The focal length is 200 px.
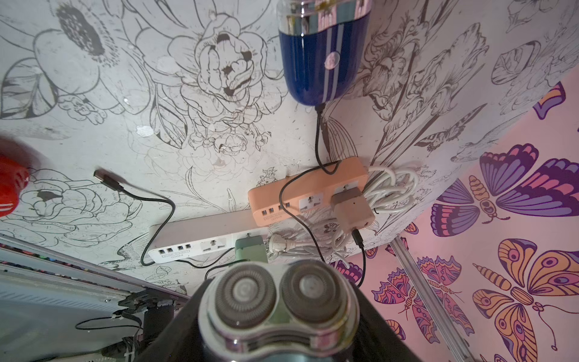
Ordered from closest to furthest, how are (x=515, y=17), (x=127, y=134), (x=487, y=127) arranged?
1. (x=127, y=134)
2. (x=515, y=17)
3. (x=487, y=127)

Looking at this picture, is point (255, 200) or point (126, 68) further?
point (255, 200)

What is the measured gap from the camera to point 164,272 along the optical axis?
39.2cm

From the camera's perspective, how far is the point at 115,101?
0.469 ft

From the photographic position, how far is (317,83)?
0.14 metres

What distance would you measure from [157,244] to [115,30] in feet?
0.71

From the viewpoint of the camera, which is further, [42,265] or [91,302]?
[91,302]

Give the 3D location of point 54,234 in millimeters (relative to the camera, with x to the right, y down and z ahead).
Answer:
(-251, 60, 225)

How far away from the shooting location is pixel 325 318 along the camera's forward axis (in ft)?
0.20

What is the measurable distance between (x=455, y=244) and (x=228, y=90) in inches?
27.95

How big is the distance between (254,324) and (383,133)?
26.2 cm

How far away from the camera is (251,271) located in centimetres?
6.9

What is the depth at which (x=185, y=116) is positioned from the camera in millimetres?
166

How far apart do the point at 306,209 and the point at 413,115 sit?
175 mm

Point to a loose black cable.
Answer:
[107, 181]

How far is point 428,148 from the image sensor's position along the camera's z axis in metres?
0.32

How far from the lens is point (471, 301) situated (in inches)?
22.22

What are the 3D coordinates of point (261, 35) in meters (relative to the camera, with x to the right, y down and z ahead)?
(-0.013, -0.091, 0.139)
